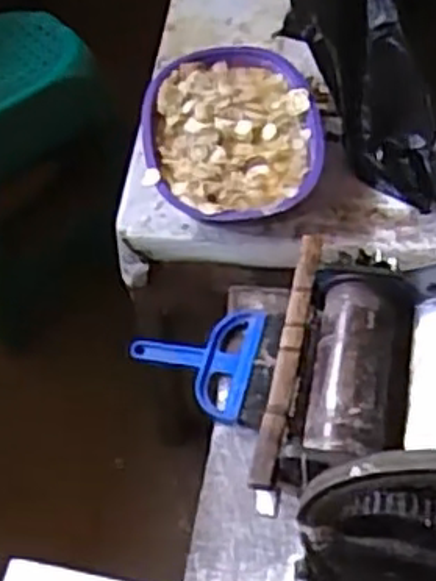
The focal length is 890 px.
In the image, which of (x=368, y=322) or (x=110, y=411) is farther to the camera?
(x=110, y=411)

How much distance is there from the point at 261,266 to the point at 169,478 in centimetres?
57.6

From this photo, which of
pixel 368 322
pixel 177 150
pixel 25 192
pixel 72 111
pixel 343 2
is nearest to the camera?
pixel 368 322

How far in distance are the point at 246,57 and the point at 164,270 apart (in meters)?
0.32

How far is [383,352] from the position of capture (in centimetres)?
68.6

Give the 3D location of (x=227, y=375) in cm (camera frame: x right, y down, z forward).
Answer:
(0.9, 8.9, 95.5)

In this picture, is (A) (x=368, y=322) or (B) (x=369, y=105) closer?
(A) (x=368, y=322)

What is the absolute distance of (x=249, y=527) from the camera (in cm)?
86.3

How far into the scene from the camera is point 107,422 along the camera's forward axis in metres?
1.58

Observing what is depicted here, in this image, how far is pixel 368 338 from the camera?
27.29 inches

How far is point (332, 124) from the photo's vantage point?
3.963 ft

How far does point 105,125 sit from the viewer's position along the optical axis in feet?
4.91

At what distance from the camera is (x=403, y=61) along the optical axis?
3.397 ft

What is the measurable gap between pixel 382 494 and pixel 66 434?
106.6 centimetres

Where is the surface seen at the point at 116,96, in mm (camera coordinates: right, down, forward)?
(-168, -323, 1448)

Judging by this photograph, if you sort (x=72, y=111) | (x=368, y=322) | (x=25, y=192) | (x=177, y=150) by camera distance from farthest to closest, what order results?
1. (x=25, y=192)
2. (x=72, y=111)
3. (x=177, y=150)
4. (x=368, y=322)

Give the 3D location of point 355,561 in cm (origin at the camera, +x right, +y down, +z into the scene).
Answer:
(9.5, 18.8, 64.7)

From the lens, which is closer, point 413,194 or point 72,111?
point 413,194

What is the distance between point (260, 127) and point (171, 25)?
13.19 inches

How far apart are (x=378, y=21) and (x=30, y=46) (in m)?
0.68

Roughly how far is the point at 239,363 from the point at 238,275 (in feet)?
0.60

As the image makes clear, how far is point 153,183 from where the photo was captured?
1.06 metres

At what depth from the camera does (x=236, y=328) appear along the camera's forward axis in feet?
3.20
